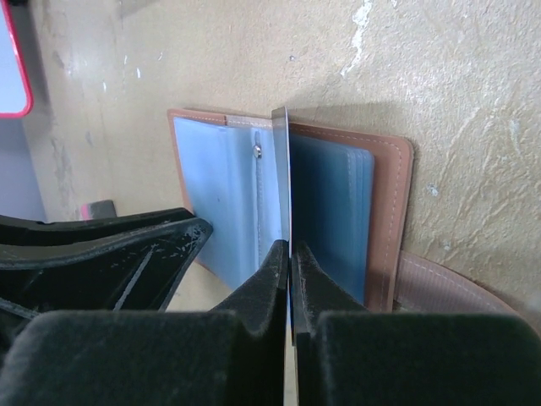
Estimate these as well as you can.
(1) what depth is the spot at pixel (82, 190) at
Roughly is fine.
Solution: Somewhere near 45 centimeters.
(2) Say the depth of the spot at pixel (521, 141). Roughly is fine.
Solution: 10 centimeters, roughly.
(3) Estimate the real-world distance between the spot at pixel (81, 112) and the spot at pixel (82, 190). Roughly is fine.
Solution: Roughly 11 centimeters.
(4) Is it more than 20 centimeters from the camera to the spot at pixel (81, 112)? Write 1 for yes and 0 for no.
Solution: 1
